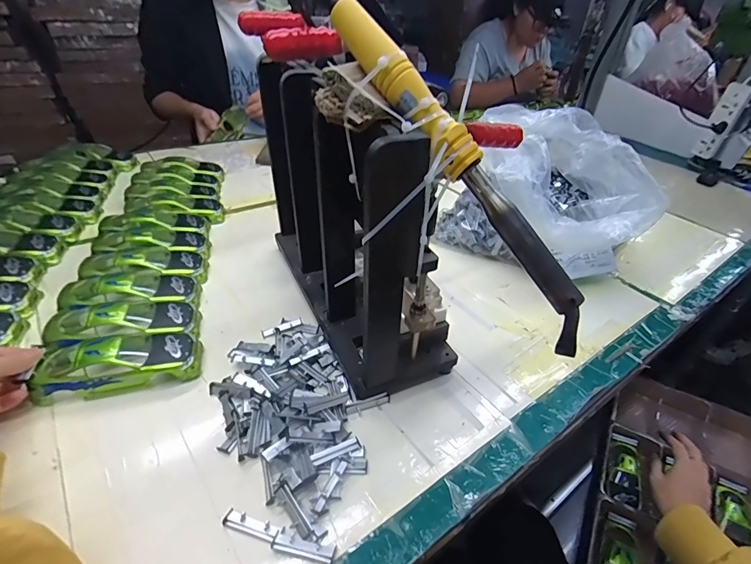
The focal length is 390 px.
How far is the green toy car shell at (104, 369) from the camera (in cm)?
35.6
